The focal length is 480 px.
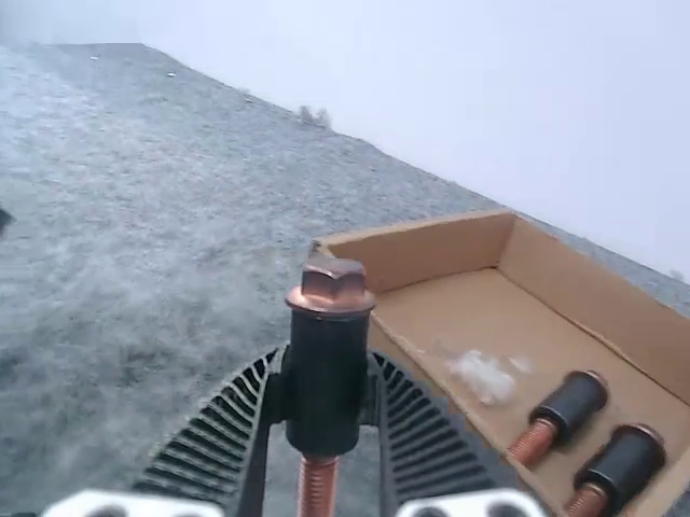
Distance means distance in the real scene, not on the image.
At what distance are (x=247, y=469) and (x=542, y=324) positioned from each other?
0.812 feet

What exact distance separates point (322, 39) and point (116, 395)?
0.471 meters

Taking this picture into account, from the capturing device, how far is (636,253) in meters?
0.429

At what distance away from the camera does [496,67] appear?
447mm

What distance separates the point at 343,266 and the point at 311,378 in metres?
0.027

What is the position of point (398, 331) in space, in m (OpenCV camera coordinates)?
(0.023, 0.038, 0.256)

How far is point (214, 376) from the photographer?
0.190 metres

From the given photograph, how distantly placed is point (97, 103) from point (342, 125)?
0.251m

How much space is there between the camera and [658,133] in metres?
0.390

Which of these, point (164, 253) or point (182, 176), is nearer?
point (164, 253)

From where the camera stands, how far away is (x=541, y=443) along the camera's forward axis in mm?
201

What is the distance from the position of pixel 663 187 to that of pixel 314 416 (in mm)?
401

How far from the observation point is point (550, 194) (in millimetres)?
456

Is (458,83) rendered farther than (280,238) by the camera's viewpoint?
Yes

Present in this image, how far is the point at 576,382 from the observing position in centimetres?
22.5

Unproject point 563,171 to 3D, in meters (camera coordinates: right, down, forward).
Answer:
(0.189, -0.080, 0.443)

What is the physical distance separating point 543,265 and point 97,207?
0.901ft

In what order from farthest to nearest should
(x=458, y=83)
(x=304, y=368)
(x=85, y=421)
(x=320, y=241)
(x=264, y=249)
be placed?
(x=458, y=83) > (x=264, y=249) > (x=320, y=241) > (x=85, y=421) > (x=304, y=368)

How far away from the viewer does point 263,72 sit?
23.71 inches

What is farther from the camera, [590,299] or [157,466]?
[590,299]

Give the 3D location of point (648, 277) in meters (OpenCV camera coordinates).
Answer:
(0.245, 0.015, 0.408)

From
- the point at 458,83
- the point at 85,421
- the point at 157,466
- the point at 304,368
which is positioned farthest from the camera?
the point at 458,83

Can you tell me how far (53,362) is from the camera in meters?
0.180
